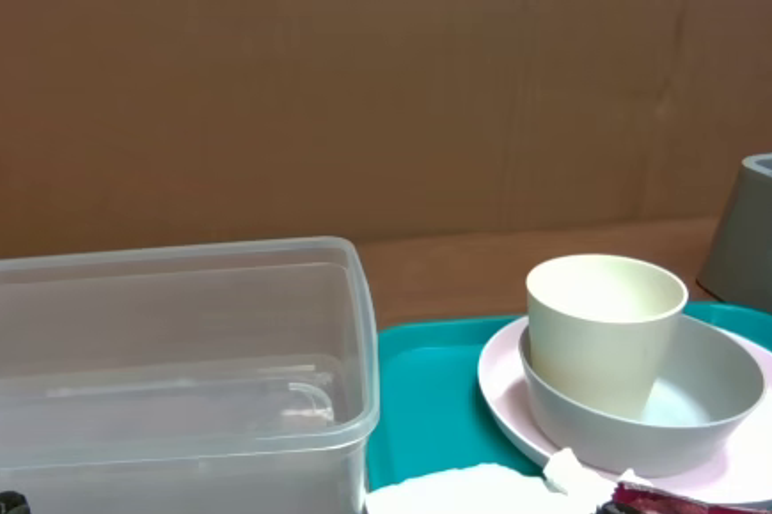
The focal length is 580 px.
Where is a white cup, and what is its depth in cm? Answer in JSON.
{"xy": [606, 298], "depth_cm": 31.2}
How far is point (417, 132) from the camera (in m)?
0.553
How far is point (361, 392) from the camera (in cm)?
23.9
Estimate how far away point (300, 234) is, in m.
0.609
